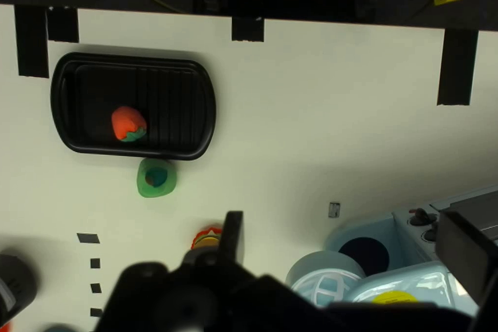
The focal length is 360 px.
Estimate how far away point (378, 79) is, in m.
0.56
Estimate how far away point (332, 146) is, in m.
0.58
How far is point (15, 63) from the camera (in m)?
0.57
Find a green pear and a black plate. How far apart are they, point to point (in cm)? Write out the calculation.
Green pear: pixel (157, 178), depth ≈ 53.4 cm
Black plate: pixel (179, 105), depth ≈ 56.9 cm
Difference across the image ≈ 11.8 cm
Depth difference = 56.9 - 53.4 = 3.5 cm
Total distance = sqrt(difference across the image^2 + depth difference^2) = sqrt(11.8^2 + 3.5^2) = 12.3 cm
